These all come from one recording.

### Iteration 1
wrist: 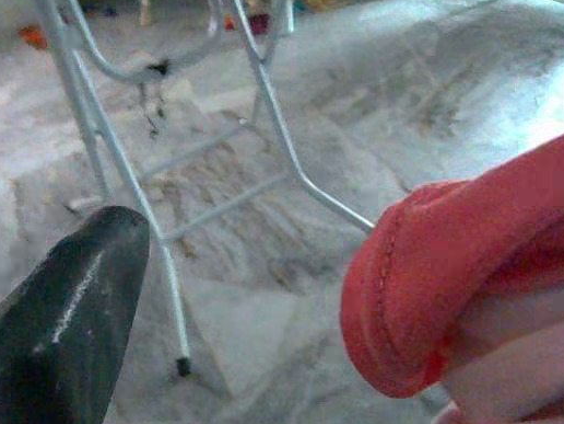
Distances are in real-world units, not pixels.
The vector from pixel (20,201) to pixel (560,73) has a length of 1633 millimeters.
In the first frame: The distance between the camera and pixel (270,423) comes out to 739 millimeters.

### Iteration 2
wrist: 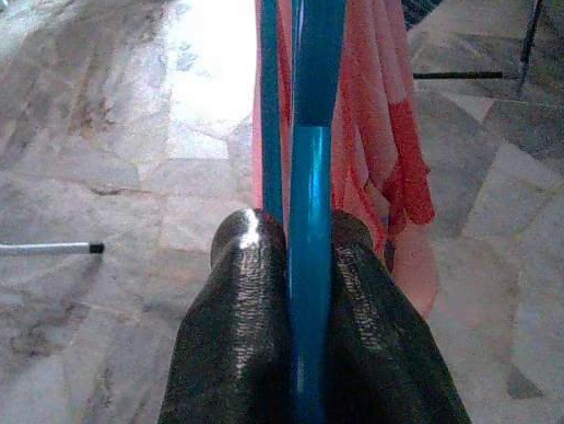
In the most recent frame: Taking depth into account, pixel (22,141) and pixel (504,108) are 1289 millimeters apart.

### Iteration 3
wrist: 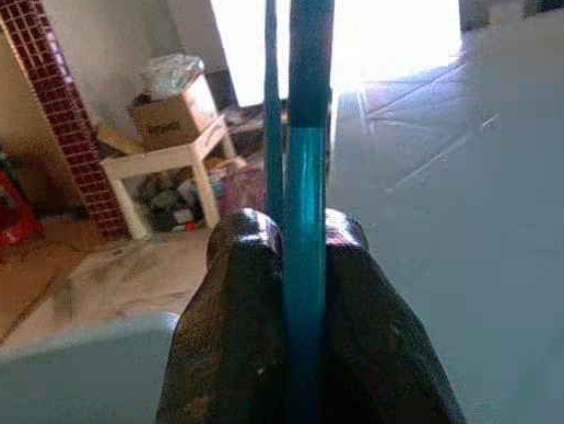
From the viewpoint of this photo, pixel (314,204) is 67 millimeters away.
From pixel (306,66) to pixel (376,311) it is 38 millimeters.
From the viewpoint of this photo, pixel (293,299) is 65 millimeters away.
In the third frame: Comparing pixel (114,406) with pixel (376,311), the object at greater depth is pixel (114,406).
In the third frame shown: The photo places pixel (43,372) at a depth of 366 millimeters.
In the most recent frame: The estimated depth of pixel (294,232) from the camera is 67 millimeters.
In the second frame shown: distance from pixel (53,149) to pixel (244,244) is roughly 1275 millimeters
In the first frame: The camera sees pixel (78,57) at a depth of 667 millimeters.
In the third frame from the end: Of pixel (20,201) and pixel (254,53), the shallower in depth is pixel (254,53).
